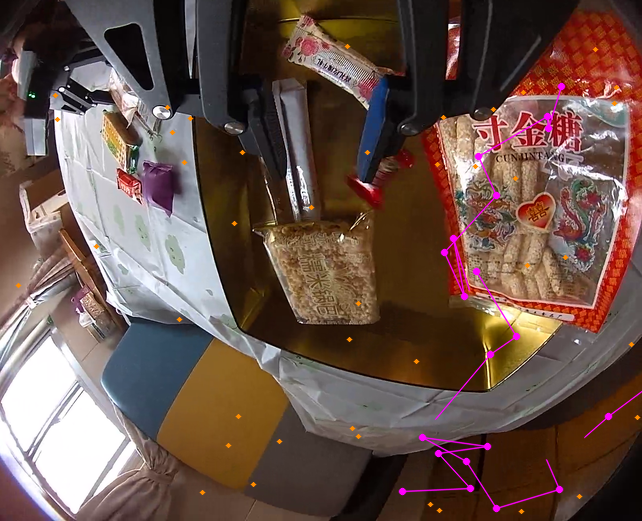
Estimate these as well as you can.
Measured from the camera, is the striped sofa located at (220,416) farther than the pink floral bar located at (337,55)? Yep
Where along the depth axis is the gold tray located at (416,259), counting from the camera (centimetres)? 18.4 cm
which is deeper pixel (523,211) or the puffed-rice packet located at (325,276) The puffed-rice packet located at (325,276)
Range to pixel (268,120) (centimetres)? 7.7 cm
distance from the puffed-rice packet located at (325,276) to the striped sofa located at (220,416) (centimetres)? 84.9 cm
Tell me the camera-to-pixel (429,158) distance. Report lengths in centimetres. 14.0 cm
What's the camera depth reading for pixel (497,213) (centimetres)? 11.9 cm
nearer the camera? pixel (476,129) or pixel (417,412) Pixel (476,129)
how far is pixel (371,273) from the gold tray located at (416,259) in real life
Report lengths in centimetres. 4.2 cm
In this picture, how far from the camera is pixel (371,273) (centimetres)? 17.2 cm
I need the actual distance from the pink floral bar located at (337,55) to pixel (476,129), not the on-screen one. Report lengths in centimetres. 8.6 cm
